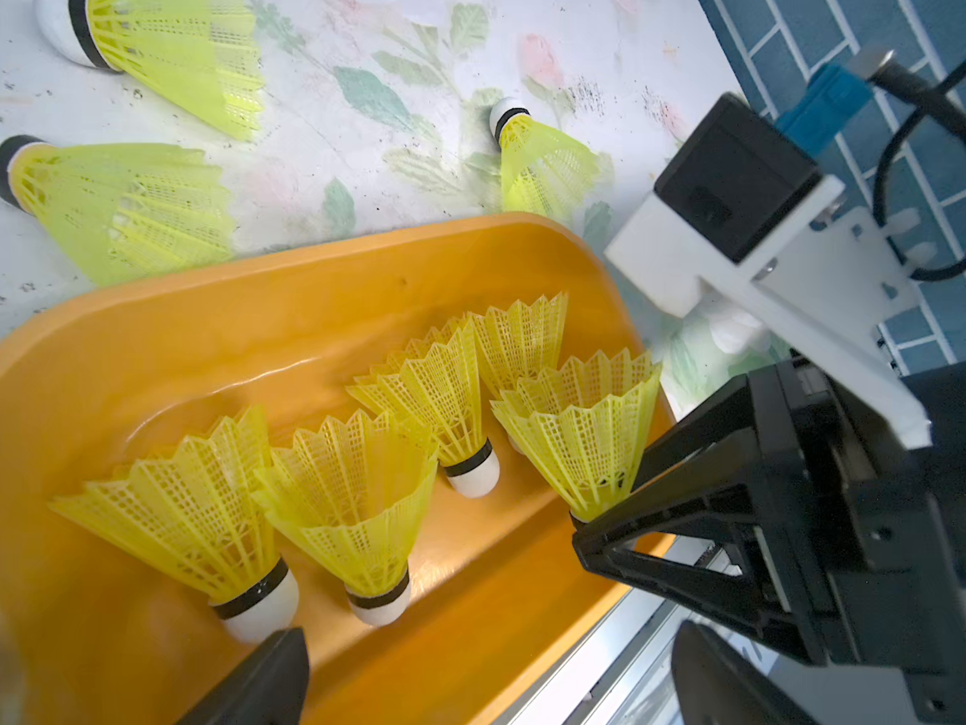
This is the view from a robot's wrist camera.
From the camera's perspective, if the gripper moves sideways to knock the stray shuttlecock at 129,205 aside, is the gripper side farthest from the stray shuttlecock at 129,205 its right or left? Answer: Right
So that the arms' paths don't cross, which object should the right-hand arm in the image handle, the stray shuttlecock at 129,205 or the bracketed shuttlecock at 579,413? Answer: The bracketed shuttlecock
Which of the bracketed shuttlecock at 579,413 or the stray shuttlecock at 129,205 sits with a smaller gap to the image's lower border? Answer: The bracketed shuttlecock
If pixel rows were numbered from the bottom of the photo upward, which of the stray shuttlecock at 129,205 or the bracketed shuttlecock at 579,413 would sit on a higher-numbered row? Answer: The stray shuttlecock
